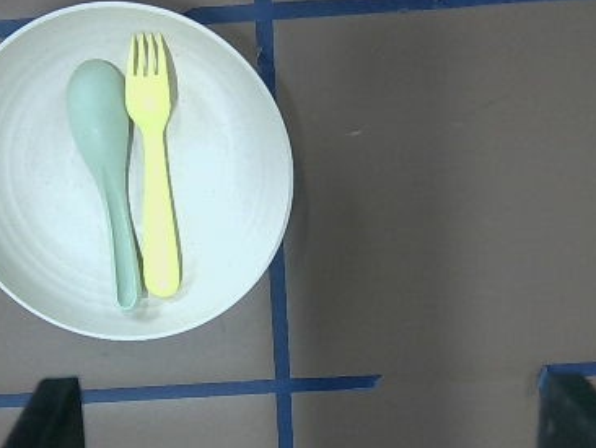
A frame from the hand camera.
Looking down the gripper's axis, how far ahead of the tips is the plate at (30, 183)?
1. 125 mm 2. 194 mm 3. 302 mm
3
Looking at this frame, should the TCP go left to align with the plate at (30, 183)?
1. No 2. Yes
2
